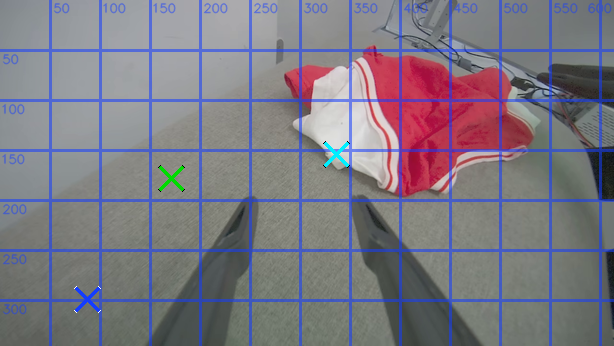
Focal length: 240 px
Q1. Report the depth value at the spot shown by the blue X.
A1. Approximately 0.153 m.

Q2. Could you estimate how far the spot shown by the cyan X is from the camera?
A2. Approximately 0.252 m.

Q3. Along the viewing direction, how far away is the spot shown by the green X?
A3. Approximately 0.234 m.

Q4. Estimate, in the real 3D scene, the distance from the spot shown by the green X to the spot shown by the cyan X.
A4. Approximately 0.168 m.

